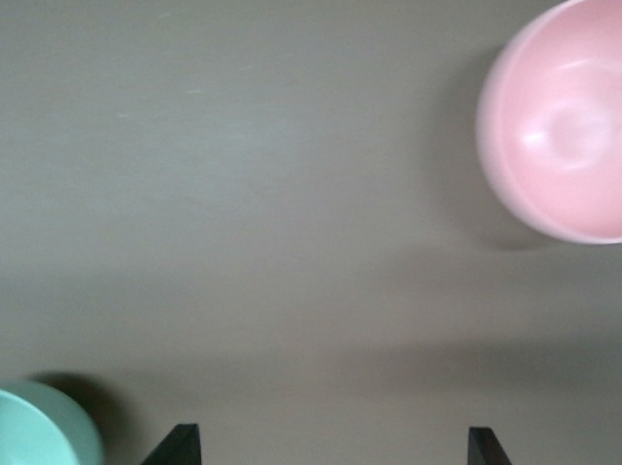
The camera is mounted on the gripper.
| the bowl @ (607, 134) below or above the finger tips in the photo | above |
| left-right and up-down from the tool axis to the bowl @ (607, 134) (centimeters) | right 16.8, then up 13.3 |
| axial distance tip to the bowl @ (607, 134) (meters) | 0.145 |
